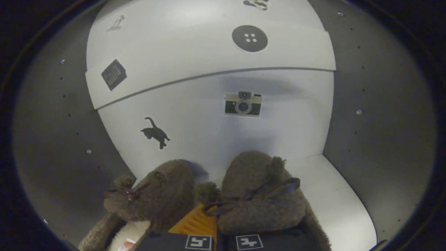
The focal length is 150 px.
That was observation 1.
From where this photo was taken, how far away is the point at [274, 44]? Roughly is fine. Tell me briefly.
5 inches.
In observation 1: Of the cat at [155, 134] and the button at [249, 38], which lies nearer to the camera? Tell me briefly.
The button.
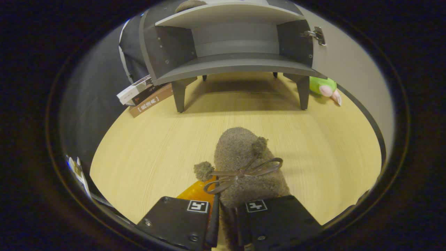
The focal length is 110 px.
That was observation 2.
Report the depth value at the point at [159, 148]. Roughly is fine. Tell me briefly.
About 9 inches.
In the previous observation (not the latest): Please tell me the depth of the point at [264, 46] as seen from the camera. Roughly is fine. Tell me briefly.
5 inches.
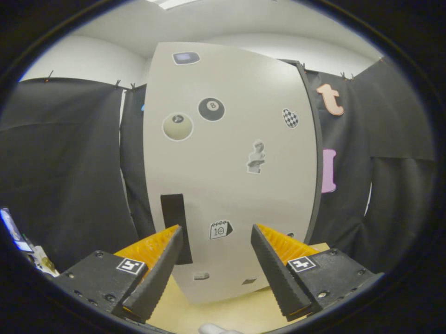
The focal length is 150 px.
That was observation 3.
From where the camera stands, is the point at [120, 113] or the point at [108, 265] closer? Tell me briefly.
The point at [108, 265], it seems.
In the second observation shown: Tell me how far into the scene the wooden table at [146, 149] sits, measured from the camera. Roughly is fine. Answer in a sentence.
The depth is 9 inches.
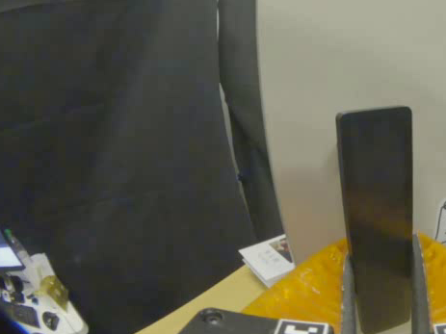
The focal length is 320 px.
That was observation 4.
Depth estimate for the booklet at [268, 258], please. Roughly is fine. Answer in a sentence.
That's 30 inches.
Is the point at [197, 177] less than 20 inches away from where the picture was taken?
Nope.
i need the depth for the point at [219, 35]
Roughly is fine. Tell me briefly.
Estimated at 44 inches.
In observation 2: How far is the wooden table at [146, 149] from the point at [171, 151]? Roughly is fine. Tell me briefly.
Estimated: 3 inches.
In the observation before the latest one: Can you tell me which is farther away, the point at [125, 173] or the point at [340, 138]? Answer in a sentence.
The point at [125, 173] is the more distant one.
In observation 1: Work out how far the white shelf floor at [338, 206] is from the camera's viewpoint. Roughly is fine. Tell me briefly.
About 4 inches from the camera.
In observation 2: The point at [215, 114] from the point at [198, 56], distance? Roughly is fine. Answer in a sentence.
They're about 13 inches apart.
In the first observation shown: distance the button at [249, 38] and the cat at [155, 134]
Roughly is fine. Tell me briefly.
7 inches
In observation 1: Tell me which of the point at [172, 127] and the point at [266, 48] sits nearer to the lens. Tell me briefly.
The point at [266, 48].
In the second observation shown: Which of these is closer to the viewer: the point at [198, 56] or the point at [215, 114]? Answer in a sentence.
The nearer one is the point at [215, 114].
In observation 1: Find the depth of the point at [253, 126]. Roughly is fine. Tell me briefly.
Maybe 7 inches.
